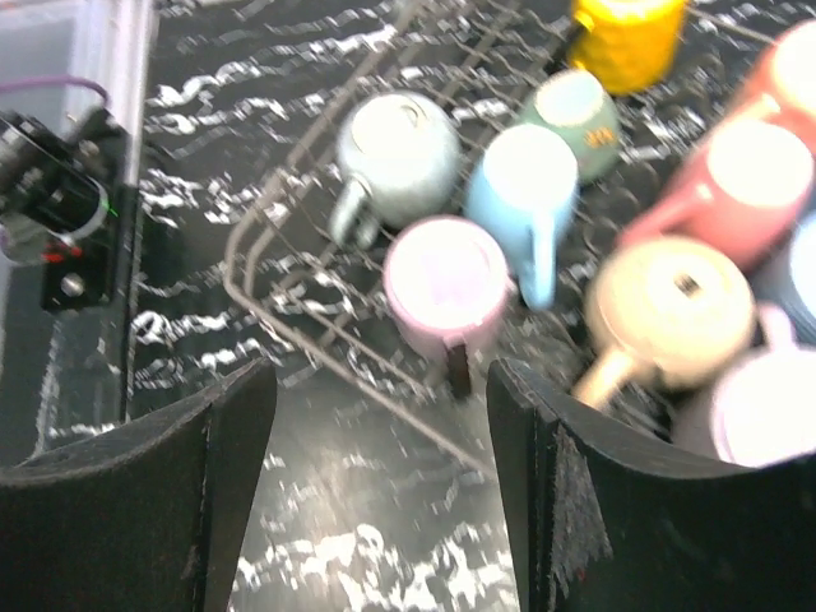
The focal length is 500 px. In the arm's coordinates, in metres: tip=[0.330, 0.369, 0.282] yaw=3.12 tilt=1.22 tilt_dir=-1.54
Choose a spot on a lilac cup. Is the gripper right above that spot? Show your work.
Lilac cup: pixel (446, 273)
Where the gripper would land: (434, 442)
Error right in the picture ≈ 0.017 m
Error up in the picture ≈ 0.098 m
Picture right, in the arm's axes = (cos(yaw), sin(yaw)) = (cos(3.12), sin(3.12)) = (-1.000, 0.022)
Picture up, in the arm's axes = (-sin(yaw), cos(yaw)) = (-0.022, -1.000)
Move = error right × picture right + error up × picture up = 0.017 × (-1.000, 0.022) + 0.098 × (-0.022, -1.000) = (-0.019, -0.098) m
Target = tip + move = (0.330, 0.369) + (-0.019, -0.098) = (0.311, 0.271) m
Length of the move = √((-0.019)² + (-0.098)²) = 0.100 m
Lined up (within 0.02 m)? 0.100 ≥ 0.02, so no
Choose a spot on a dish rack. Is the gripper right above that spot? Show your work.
Dish rack: pixel (313, 292)
Where the gripper would land: (434, 442)
Error right in the picture ≈ -0.104 m
Error up in the picture ≈ 0.129 m
Picture right, in the arm's axes = (cos(yaw), sin(yaw)) = (cos(3.12), sin(3.12)) = (-1.000, 0.022)
Picture up, in the arm's axes = (-sin(yaw), cos(yaw)) = (-0.022, -1.000)
Move = error right × picture right + error up × picture up = -0.104 × (-1.000, 0.022) + 0.129 × (-0.022, -1.000) = (0.101, -0.131) m
Target = tip + move = (0.330, 0.369) + (0.101, -0.131) = (0.431, 0.238) m
Length of the move = √(0.101² + (-0.131)²) = 0.165 m
Lined up (within 0.02 m)? 0.165 ≥ 0.02, so no
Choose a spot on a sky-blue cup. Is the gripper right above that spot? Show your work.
Sky-blue cup: pixel (783, 281)
Where the gripper would land: (434, 442)
Error right in the picture ≈ 0.230 m
Error up in the picture ≈ 0.087 m
Picture right, in the arm's axes = (cos(yaw), sin(yaw)) = (cos(3.12), sin(3.12)) = (-1.000, 0.022)
Picture up, in the arm's axes = (-sin(yaw), cos(yaw)) = (-0.022, -1.000)
Move = error right × picture right + error up × picture up = 0.230 × (-1.000, 0.022) + 0.087 × (-0.022, -1.000) = (-0.232, -0.082) m
Target = tip + move = (0.330, 0.369) + (-0.232, -0.082) = (0.098, 0.287) m
Length of the move = √((-0.232)² + (-0.082)²) = 0.246 m
Lined up (within 0.02 m)? 0.246 ≥ 0.02, so no
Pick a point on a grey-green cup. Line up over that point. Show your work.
Grey-green cup: pixel (570, 102)
Where the gripper would land: (434, 442)
Error right in the picture ≈ 0.114 m
Error up in the picture ≈ 0.237 m
Picture right, in the arm's axes = (cos(yaw), sin(yaw)) = (cos(3.12), sin(3.12)) = (-1.000, 0.022)
Picture up, in the arm's axes = (-sin(yaw), cos(yaw)) = (-0.022, -1.000)
Move = error right × picture right + error up × picture up = 0.114 × (-1.000, 0.022) + 0.237 × (-0.022, -1.000) = (-0.119, -0.234) m
Target = tip + move = (0.330, 0.369) + (-0.119, -0.234) = (0.211, 0.135) m
Length of the move = √((-0.119)² + (-0.234)²) = 0.263 m
Lined up to begin with (within 0.02 m)? 0.263 ≥ 0.02, so no
